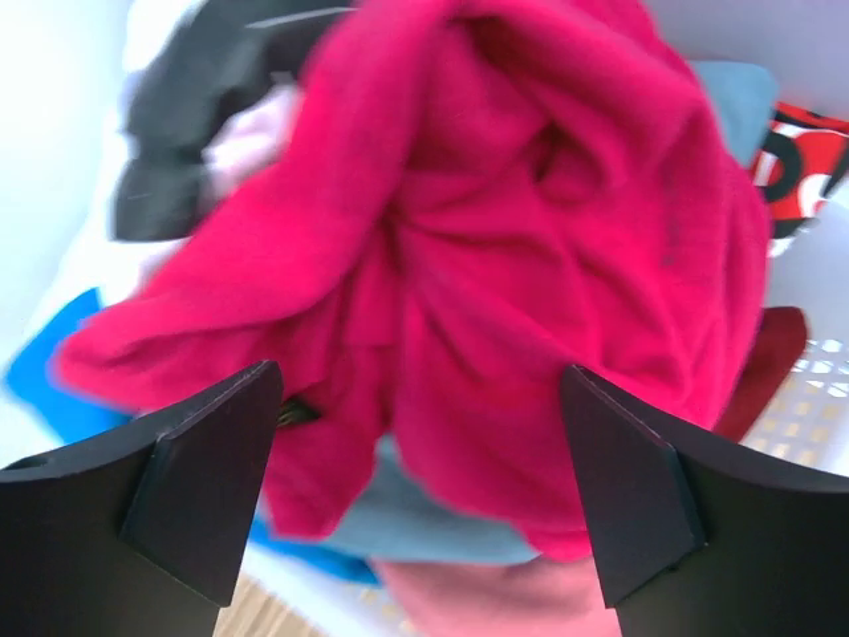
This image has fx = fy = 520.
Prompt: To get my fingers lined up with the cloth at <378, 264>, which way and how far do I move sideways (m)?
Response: 0.011 m to the left.

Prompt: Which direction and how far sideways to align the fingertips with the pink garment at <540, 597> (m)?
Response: 0.048 m to the right.

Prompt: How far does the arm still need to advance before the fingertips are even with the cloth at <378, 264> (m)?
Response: 0.028 m.

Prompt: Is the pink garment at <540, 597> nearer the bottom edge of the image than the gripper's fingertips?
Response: Yes.

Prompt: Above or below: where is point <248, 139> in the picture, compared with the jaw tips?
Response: Above.

